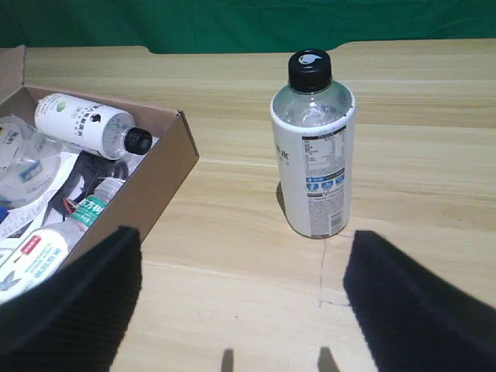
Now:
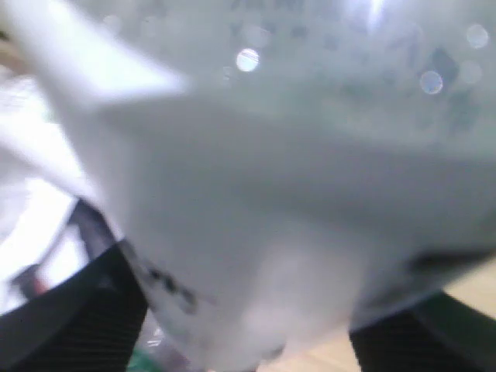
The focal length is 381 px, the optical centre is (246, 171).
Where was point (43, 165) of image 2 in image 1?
[63, 133]
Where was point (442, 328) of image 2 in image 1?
on the gripper
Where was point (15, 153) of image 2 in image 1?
[52, 132]
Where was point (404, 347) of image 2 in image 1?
on the gripper
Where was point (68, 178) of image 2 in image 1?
[75, 135]
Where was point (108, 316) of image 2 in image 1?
on the gripper
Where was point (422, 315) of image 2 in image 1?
on the gripper
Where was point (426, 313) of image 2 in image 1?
on the gripper
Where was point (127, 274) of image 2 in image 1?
on the gripper
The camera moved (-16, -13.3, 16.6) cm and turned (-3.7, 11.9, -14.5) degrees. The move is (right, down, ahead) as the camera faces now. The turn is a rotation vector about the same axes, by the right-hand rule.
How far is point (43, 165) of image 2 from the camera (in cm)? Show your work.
Same point in image 1: (63, 133)
Lens distortion: small
Corrected for the turn = (63, 133) rotated by (3.7, -11.9, 14.5) degrees = (-27, 39)
Disparity in y = 39 - 165 = -126 px
Pixels from centre = 39 - 171 = -132 px
Depth = (focal length * move down - pixels from centre * move ahead) / disparity = (381 * (-13.3) - (-132) * 16.6) / (-126) = (-5067.3 - (-2191.2)) / (-126) = -2876.1 / (-126) = 22.8 cm
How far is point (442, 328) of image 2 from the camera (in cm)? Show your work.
Same point in image 1: it moves with the camera, so can't triangulate
Depth by eye: about 6.8 cm
